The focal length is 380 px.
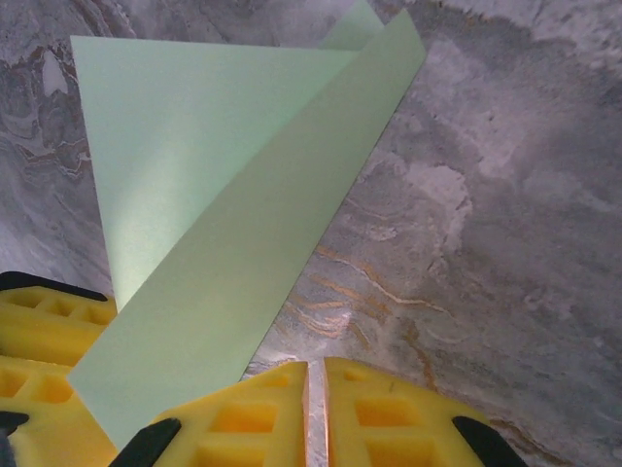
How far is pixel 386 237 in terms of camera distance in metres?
0.084

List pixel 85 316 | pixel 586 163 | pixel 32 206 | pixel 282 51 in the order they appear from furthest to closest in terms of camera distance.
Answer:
1. pixel 32 206
2. pixel 85 316
3. pixel 282 51
4. pixel 586 163

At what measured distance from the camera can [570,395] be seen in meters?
0.069

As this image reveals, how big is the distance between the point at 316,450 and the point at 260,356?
1.24 inches

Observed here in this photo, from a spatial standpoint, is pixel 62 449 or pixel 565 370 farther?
pixel 62 449

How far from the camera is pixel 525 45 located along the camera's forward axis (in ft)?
0.205

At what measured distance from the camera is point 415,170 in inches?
3.05

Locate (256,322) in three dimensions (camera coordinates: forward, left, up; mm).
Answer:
(110, 16, -26)

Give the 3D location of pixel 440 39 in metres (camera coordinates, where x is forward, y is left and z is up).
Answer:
(0.070, -0.024, 0.036)

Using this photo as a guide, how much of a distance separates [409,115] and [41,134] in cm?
17.7

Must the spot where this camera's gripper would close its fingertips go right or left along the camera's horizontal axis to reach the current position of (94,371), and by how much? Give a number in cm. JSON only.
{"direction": "left", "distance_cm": 6.3}

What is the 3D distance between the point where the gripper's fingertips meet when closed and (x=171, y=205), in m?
0.072

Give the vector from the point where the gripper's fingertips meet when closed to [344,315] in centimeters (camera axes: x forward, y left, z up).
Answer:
(0.2, -0.7, 1.5)

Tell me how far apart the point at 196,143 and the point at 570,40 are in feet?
0.298

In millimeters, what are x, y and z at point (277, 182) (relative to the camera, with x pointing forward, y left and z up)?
(92, 8, 13)

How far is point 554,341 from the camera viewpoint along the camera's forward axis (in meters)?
0.069

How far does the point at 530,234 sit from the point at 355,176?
0.037 m

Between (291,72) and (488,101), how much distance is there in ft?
0.146

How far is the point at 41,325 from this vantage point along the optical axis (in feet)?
0.431

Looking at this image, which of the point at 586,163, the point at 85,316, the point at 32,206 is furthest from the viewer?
the point at 32,206

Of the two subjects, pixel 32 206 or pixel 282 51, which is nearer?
pixel 282 51

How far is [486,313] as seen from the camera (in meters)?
0.075

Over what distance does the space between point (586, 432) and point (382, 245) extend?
5.1 centimetres

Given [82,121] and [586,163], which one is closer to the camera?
[586,163]

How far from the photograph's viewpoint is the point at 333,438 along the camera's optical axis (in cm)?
5.9

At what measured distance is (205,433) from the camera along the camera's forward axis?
0.061 m

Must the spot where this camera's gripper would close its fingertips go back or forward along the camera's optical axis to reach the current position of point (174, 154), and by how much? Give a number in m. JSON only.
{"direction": "forward", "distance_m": 0.024}
